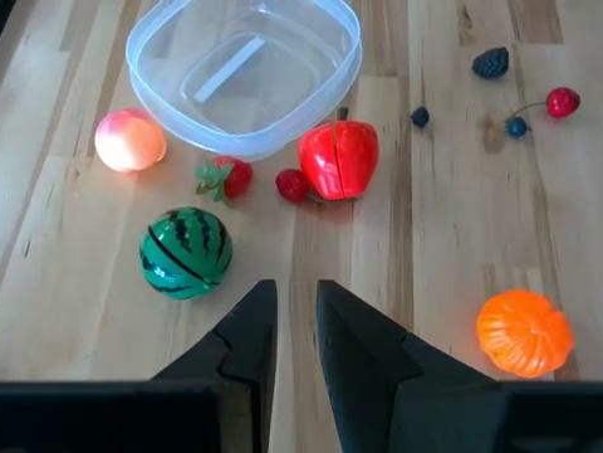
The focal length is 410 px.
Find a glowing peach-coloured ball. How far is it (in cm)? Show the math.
Position in the image: (130, 140)
Edge pixels: (94, 140), (166, 140)
Apparent size = 166 − 94 = 72 px
Real size ≈ 5.4 cm
Depth = focal length × real size / apparent size = 410 × 5.4 / 72 = 30.8 cm
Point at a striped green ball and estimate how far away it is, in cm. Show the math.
Position in the image: (186, 252)
Edge pixels: (185, 206), (185, 298)
Apparent size = 298 − 206 = 92 px
Real size ≈ 5.9 cm
Depth = focal length × real size / apparent size = 410 × 5.9 / 92 = 26.3 cm
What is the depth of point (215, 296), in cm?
29.6
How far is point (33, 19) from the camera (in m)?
0.418
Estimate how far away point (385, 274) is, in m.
0.291
